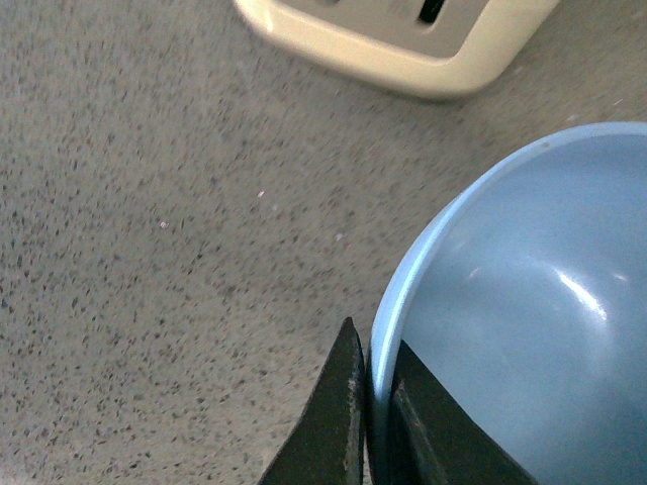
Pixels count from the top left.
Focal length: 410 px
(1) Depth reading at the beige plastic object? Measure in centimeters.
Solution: ~15.3 centimetres
